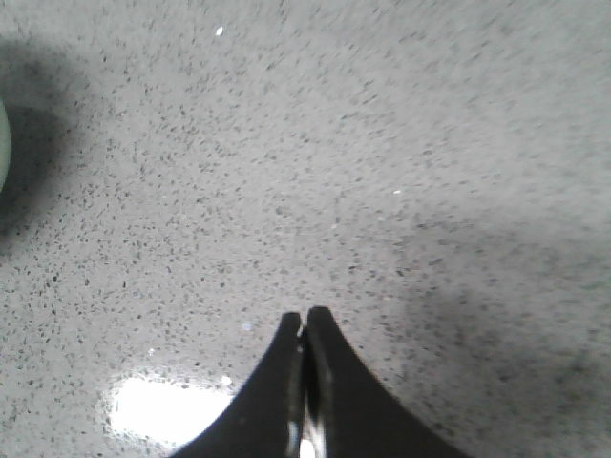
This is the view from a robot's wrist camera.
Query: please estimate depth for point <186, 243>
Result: 9.3 in
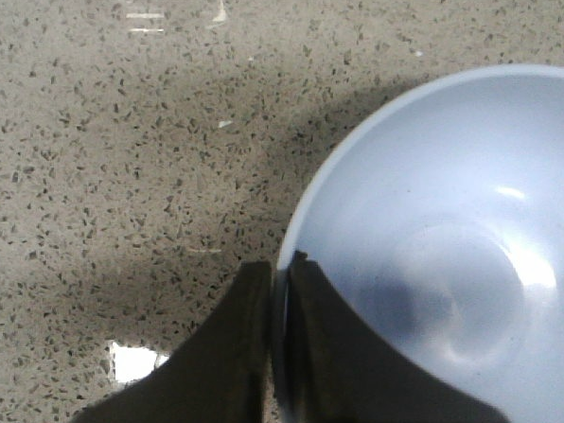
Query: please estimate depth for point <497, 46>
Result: 7.0 in
